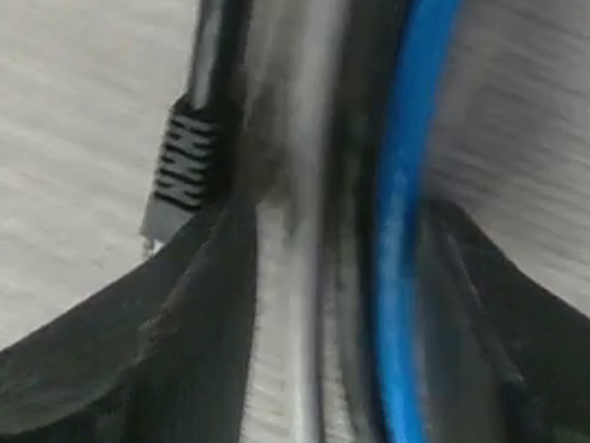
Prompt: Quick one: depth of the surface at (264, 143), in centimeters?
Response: The camera is 15.0 cm from the surface at (264, 143).

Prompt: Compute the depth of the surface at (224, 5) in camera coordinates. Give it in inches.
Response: Roughly 5.1 in from the viewpoint.

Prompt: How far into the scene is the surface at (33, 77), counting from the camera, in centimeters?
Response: Estimated at 15.2 cm.

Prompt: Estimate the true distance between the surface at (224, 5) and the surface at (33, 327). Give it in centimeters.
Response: Estimated: 8.4 cm.

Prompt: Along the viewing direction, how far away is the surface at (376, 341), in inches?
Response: I'd say 6.5 in.

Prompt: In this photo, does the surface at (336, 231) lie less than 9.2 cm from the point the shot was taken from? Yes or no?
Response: No

